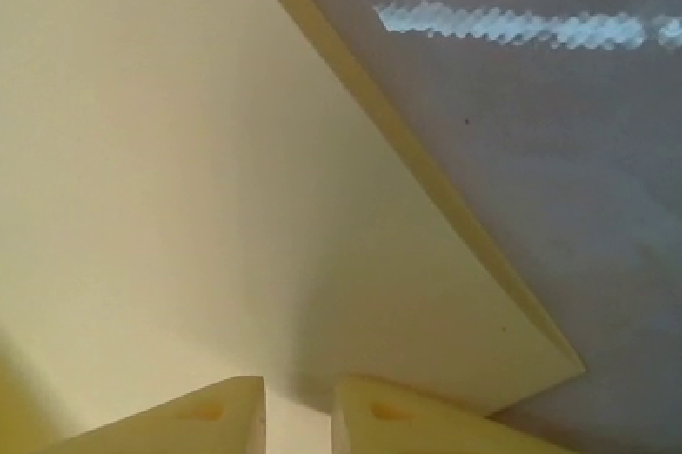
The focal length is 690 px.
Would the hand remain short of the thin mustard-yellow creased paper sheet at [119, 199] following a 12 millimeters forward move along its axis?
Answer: yes
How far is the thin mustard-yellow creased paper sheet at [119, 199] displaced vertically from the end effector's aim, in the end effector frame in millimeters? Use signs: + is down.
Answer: -16
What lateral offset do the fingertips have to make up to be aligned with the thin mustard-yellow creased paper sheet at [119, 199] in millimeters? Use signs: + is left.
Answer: 30
